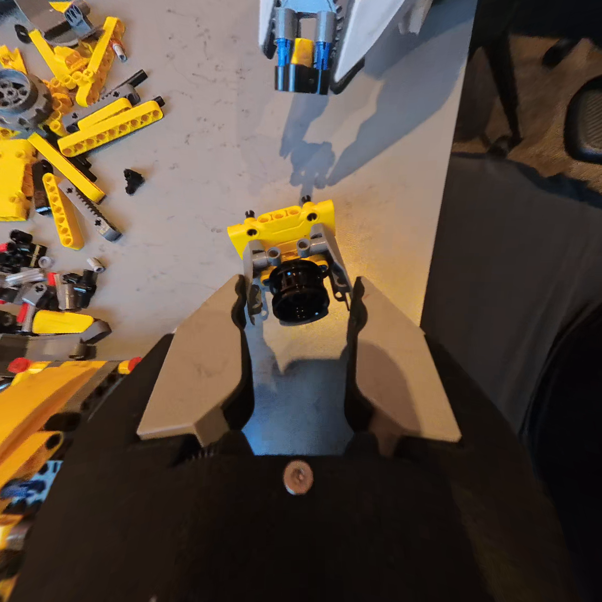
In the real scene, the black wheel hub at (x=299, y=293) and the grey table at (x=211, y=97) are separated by 16.2 cm, point to point.
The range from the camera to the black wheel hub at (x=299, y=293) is 12.2 cm.
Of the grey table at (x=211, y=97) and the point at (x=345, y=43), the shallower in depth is the point at (x=345, y=43).
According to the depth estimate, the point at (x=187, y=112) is 17.7 cm from the camera.
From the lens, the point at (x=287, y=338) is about 15.3 cm away.
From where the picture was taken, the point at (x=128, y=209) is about 17.1 cm away.
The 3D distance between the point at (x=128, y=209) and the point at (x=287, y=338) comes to 13.8 cm.
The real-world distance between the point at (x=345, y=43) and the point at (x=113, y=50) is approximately 19.7 cm.
